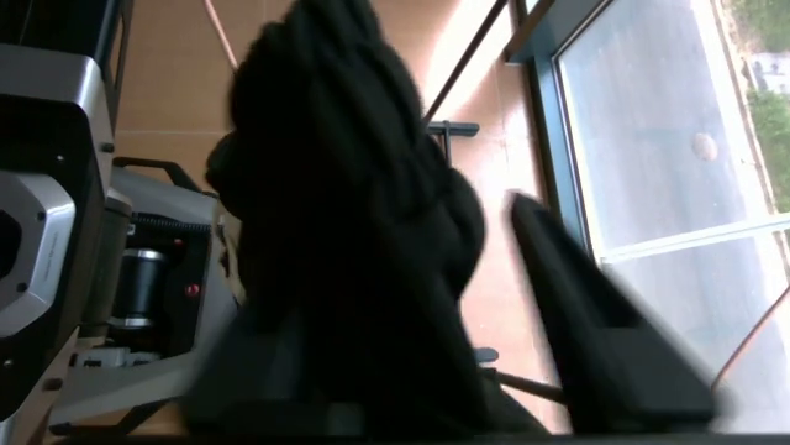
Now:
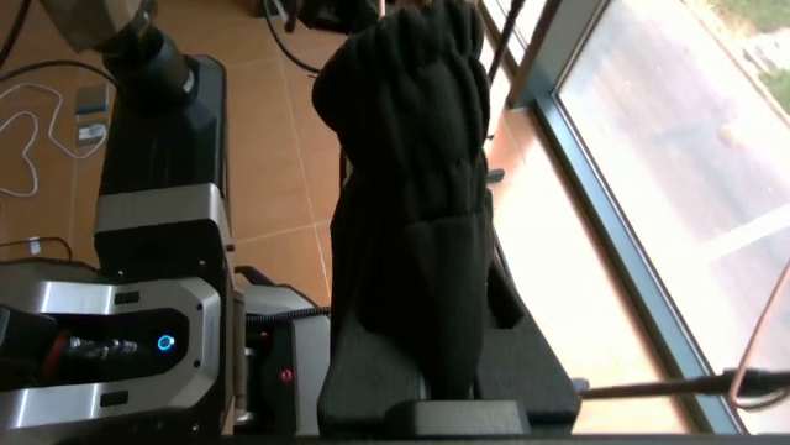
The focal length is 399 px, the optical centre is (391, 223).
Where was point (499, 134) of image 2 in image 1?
[485, 85]
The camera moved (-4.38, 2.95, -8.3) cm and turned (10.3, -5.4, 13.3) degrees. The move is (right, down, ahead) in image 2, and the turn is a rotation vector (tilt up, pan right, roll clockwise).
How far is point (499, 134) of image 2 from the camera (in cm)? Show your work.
Same point in image 1: (485, 85)
Lens distortion: small
Corrected for the turn = (485, 85) rotated by (-10.3, 5.4, -13.3) degrees = (494, 137)
Shift in x = 494 - 499 = -5 px, too small to triangulate
Depth ≈ 153.7 cm
